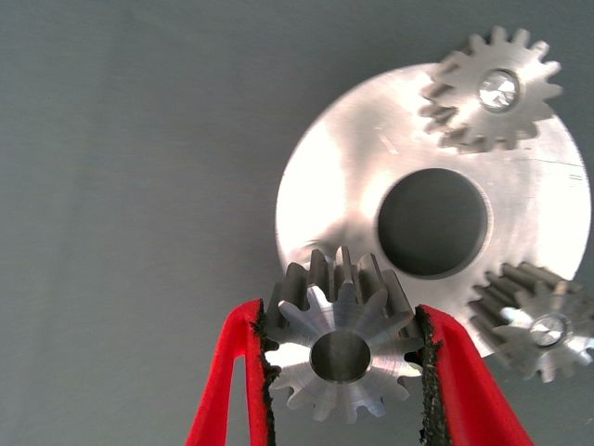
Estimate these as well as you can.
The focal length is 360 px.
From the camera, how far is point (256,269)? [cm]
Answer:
17.1 cm
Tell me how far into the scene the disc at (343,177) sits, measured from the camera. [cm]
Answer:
15.5 cm
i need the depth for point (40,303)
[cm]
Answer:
17.8 cm
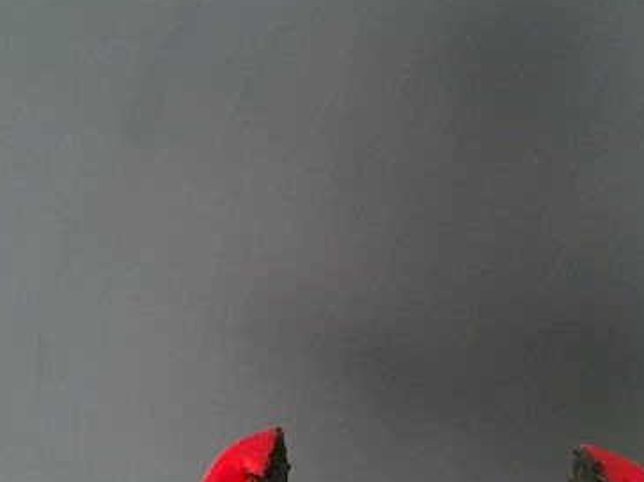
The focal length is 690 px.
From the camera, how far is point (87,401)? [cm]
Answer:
17.8 cm
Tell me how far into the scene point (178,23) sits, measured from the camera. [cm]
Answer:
16.0 cm
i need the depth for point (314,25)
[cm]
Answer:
15.7 cm
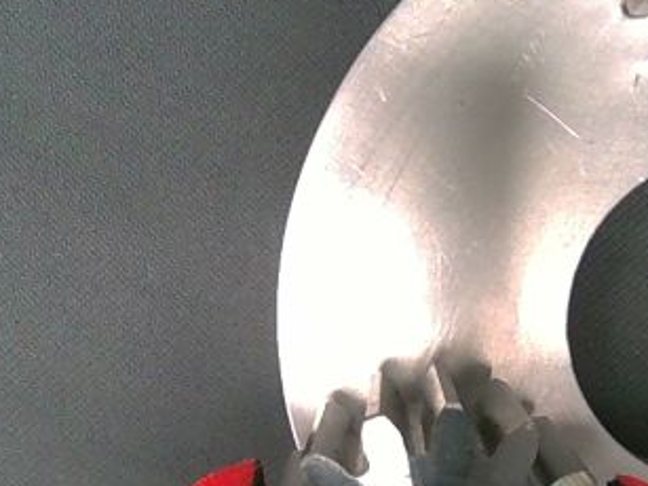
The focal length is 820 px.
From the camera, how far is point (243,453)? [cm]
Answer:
12.7 cm
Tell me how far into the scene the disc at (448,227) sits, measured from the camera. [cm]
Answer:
11.7 cm
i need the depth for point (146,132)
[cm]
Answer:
12.7 cm
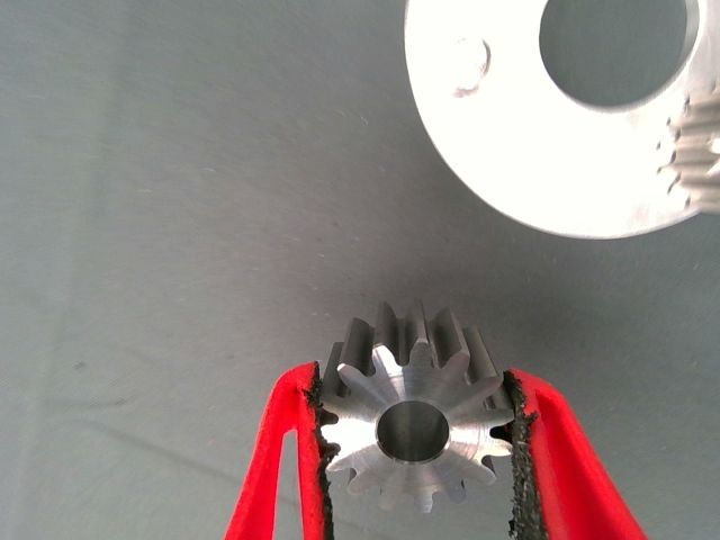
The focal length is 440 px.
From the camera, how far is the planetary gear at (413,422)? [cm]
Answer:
8.9 cm
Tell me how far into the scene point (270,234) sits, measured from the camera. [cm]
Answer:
17.3 cm
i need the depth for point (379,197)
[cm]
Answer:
16.6 cm
